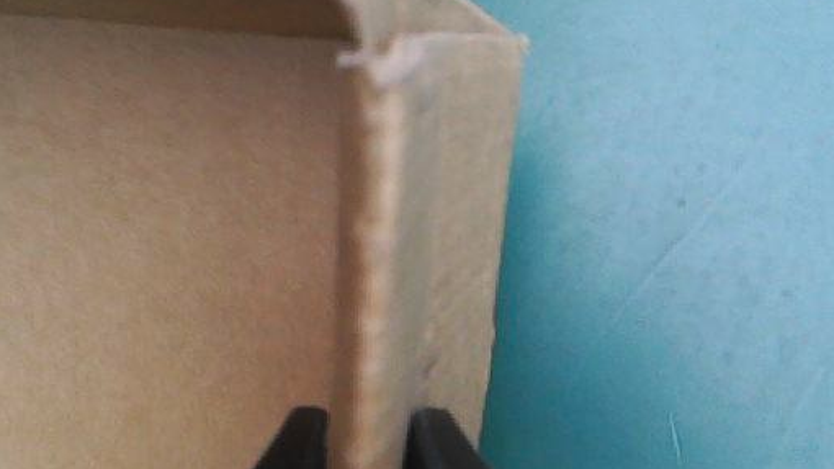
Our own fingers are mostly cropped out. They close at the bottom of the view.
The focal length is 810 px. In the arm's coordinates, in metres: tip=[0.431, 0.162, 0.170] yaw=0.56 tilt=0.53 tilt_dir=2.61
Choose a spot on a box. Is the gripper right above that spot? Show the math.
Box: pixel (175, 154)
Going straight down, the gripper lands at: (452, 416)
Offset right in the image ≈ -0.064 m
Offset up in the image ≈ 0.063 m
Image right, in the arm's axes = (cos(yaw), sin(yaw)) = (cos(0.56), sin(0.56)) = (0.847, 0.531)
Image up, in the arm's axes = (-sin(yaw), cos(yaw)) = (-0.531, 0.847)
Move = offset right × image right + offset up × image up = -0.064 × (0.847, 0.531) + 0.063 × (-0.531, 0.847) = (-0.088, 0.019) m
Target = tip + move = (0.431, 0.162) + (-0.088, 0.019) = (0.343, 0.181) m
Length of the move = √((-0.088)² + 0.019²) = 0.090 m
Lined up (within 0.02 m)? 0.090 ≥ 0.02, so no
